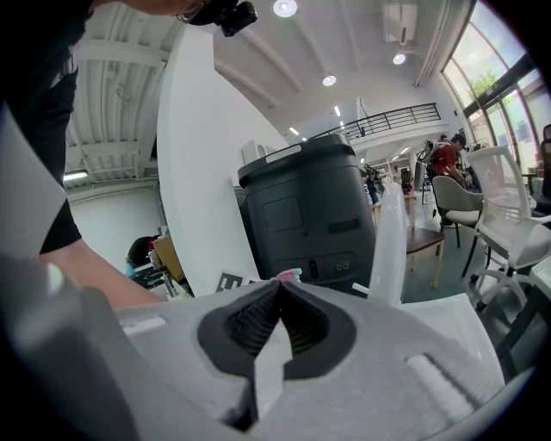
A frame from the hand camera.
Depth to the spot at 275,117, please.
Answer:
498.3 cm.
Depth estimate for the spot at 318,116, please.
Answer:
459.5 cm.
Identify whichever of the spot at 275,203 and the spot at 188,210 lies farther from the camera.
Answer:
The spot at 275,203.
